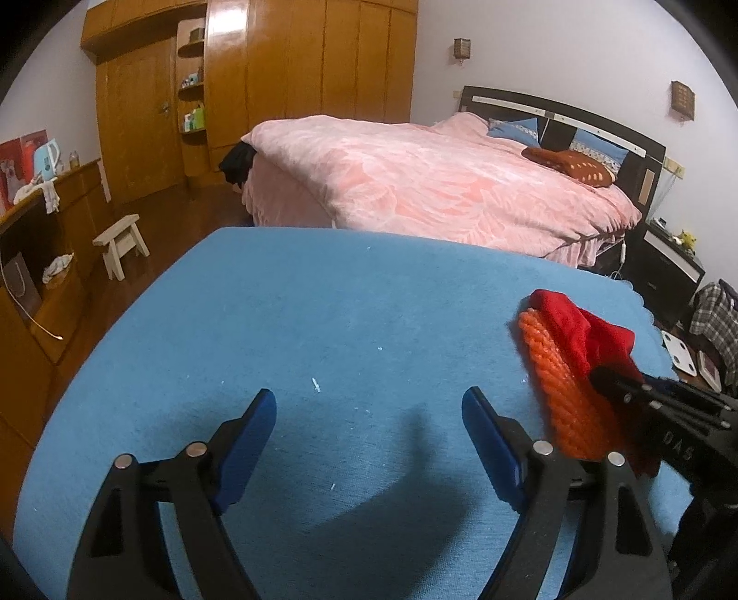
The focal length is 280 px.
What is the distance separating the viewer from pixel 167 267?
3.915 ft

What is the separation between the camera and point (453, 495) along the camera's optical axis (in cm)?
11.5

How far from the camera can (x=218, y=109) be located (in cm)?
179.9

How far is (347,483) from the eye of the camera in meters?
0.120

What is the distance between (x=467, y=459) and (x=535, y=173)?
0.986 meters

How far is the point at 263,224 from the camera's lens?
1024 millimetres

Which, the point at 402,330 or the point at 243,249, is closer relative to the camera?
the point at 402,330

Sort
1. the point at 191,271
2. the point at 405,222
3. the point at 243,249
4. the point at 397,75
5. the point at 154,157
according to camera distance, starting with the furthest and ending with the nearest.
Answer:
the point at 397,75 > the point at 154,157 > the point at 405,222 > the point at 243,249 > the point at 191,271

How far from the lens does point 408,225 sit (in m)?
0.374

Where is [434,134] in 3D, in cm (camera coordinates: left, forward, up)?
(-38.1, 136.6, 103.7)

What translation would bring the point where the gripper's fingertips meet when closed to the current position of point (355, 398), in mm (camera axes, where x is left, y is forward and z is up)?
(7, 27, -13)

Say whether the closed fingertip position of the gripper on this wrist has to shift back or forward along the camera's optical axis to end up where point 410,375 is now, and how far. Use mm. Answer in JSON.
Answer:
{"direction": "forward", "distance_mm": 41}

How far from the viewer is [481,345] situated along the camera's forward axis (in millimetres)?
193

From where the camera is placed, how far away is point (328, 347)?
186 mm

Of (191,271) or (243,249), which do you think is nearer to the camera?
(191,271)

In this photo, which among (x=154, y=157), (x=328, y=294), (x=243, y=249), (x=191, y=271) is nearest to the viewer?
(x=328, y=294)

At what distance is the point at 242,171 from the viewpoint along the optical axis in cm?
125.0

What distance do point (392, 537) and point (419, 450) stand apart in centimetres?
4.9

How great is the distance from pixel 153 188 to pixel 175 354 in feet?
10.942

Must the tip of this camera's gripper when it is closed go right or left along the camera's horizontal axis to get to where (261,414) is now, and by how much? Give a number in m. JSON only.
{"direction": "left", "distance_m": 0.040}

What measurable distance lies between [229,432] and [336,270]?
7.64 inches

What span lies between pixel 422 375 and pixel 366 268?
0.123 m

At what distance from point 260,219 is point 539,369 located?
3.762 feet

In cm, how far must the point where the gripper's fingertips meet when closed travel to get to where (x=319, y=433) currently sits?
4.0

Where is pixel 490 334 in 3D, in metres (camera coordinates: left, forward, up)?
(-0.092, 0.201, -0.016)

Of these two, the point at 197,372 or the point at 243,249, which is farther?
the point at 243,249

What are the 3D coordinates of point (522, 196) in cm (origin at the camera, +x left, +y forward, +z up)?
(-34.2, 52.4, 26.1)
